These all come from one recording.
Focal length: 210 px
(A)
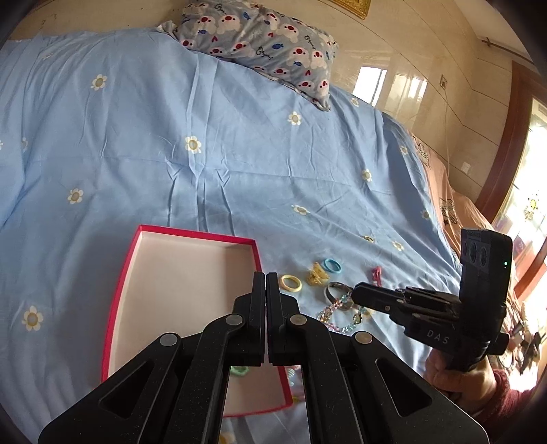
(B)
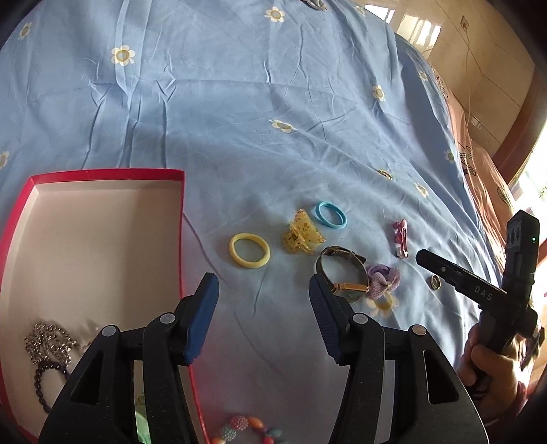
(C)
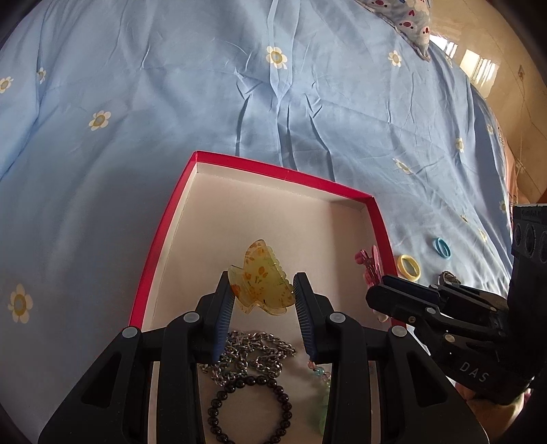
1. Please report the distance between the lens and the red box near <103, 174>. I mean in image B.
About 17.0 cm.
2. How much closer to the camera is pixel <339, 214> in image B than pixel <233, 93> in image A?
24.4 cm.
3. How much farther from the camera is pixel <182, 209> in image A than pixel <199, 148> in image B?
20.1 cm.
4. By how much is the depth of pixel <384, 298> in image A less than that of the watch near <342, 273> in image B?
4.3 cm.
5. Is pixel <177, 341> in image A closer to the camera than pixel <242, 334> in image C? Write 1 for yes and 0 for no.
1
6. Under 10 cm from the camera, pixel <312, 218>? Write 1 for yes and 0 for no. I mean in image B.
0
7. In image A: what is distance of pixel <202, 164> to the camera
About 49.1 cm.
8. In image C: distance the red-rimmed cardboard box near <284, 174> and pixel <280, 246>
About 7.6 cm.
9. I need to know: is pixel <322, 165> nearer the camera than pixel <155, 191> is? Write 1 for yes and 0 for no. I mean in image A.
0
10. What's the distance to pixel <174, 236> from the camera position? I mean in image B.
About 18.1 cm.
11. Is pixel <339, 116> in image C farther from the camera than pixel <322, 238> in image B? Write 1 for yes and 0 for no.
1
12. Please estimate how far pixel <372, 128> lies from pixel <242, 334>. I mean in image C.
About 44.4 cm.
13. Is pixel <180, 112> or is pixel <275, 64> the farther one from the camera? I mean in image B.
Pixel <275, 64>.
